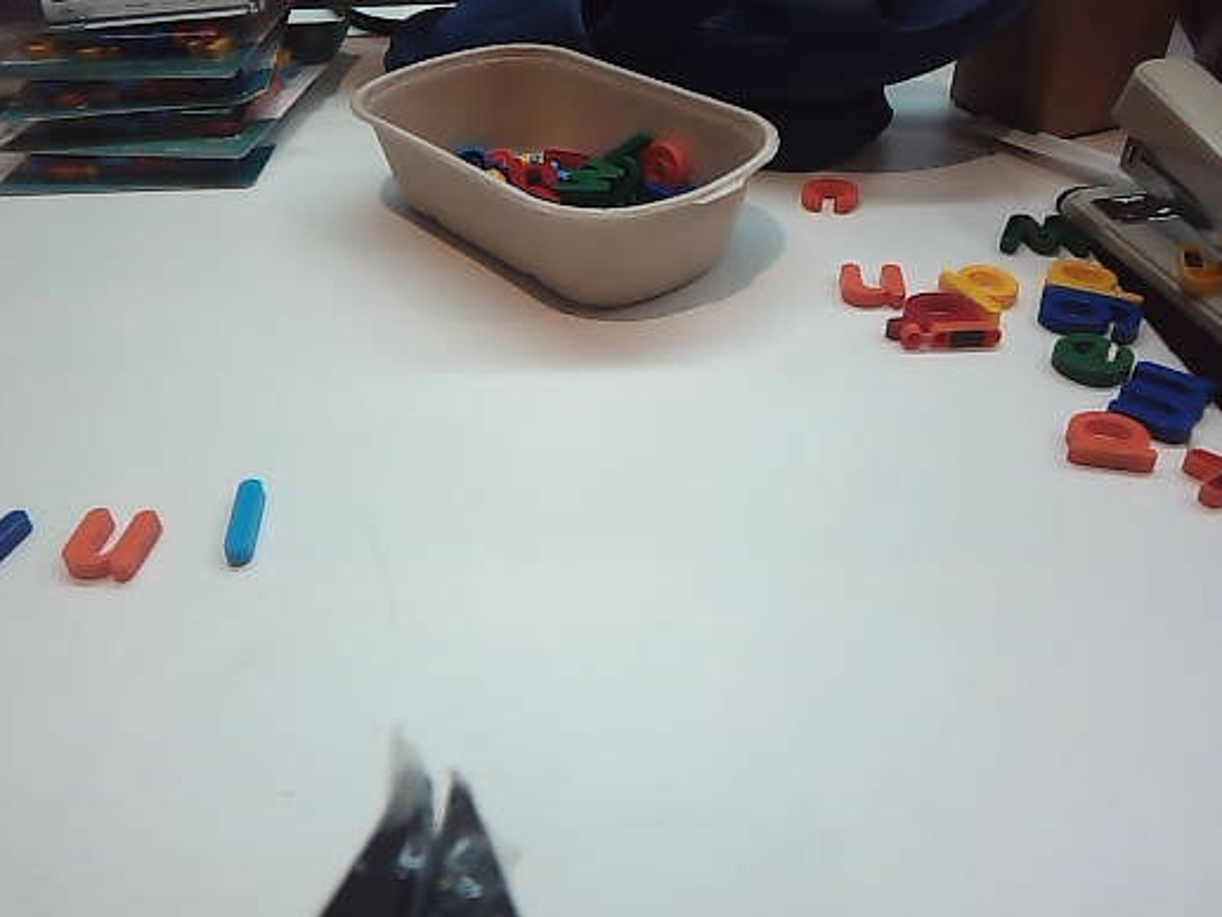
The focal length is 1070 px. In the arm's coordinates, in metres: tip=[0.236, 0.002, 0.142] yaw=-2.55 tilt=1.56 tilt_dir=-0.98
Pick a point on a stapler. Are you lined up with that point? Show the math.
Stapler: pixel (1192, 225)
Going straight down, the gripper lands: below the image
Error right in the image ≈ 0.232 m
Error up in the image ≈ 0.303 m
Image right, in the arm's axes = (cos(yaw), sin(yaw)) = (cos(-2.55), sin(-2.55)) = (-0.830, -0.558)
Image up, in the arm's axes = (-sin(yaw), cos(yaw)) = (0.558, -0.830)
Move = error right × image right + error up × image up = 0.232 × (-0.830, -0.558) + 0.303 × (0.558, -0.830) = (-0.023, -0.381) m
Goal = tip + move = (0.236, 0.002) + (-0.023, -0.381) = (0.213, -0.379) m
Length of the move = √((-0.023)² + (-0.381)²) = 0.382 m
Lined up (within 0.02 m)? 0.382 ≥ 0.02, so no
